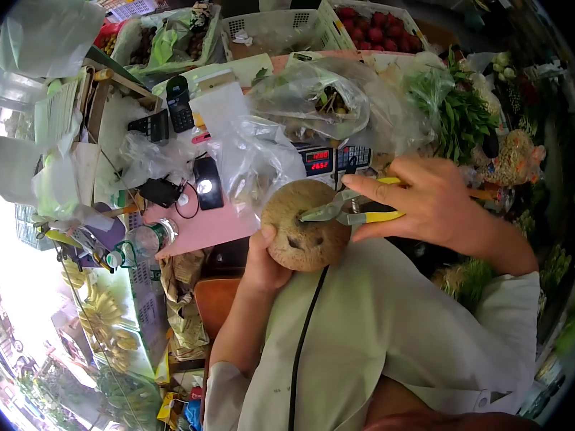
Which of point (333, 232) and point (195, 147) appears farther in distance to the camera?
point (195, 147)

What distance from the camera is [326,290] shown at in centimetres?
29.2

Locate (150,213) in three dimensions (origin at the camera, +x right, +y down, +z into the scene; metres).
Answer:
(-0.458, -0.006, 0.638)

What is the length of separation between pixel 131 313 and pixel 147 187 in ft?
2.892

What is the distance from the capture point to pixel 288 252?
0.885 feet

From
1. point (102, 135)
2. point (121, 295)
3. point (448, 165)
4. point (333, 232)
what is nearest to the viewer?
point (448, 165)

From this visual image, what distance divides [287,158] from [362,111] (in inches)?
6.11

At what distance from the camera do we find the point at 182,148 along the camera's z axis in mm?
605

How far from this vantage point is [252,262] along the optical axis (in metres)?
0.297

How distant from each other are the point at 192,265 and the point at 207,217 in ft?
1.888

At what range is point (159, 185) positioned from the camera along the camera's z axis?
540 millimetres

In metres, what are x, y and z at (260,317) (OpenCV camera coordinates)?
(-0.045, 0.172, 0.342)

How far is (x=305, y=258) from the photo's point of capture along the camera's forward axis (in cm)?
27.0

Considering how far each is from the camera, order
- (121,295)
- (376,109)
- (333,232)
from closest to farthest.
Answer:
(333,232)
(376,109)
(121,295)

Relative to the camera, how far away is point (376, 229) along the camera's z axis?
242 millimetres

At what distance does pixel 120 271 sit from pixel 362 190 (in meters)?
1.193

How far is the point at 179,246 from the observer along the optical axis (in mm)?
666

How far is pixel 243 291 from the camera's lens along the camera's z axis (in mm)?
330

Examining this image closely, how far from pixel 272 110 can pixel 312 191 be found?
22.6 centimetres

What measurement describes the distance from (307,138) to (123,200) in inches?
23.18

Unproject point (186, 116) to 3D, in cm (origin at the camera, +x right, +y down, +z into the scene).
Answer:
(-31.5, -31.6, 59.7)

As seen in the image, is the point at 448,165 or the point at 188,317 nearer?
the point at 448,165

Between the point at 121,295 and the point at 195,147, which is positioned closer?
the point at 195,147
